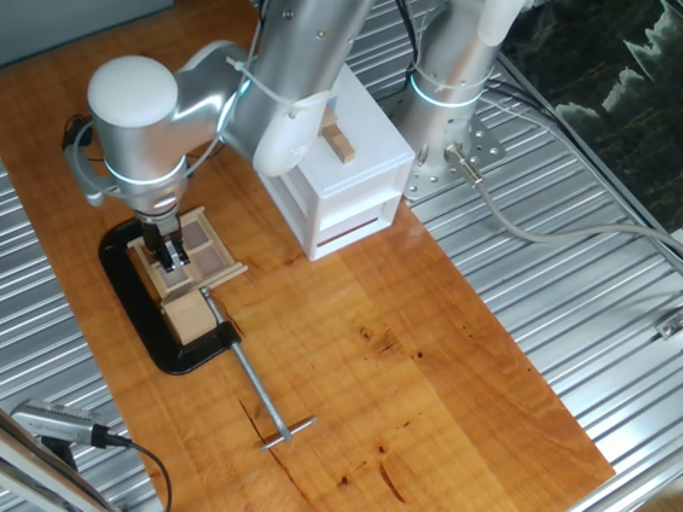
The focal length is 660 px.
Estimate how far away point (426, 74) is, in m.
1.05
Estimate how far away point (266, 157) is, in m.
0.74
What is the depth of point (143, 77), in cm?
67.1
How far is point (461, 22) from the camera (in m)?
0.94
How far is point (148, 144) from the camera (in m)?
0.73
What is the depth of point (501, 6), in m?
0.89
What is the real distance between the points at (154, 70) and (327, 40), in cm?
18.0
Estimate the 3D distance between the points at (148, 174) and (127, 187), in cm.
4.9
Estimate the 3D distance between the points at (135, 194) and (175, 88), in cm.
17.1
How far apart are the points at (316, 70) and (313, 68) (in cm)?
0.4
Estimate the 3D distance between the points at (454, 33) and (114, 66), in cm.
53.5
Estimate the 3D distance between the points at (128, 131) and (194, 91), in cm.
8.4
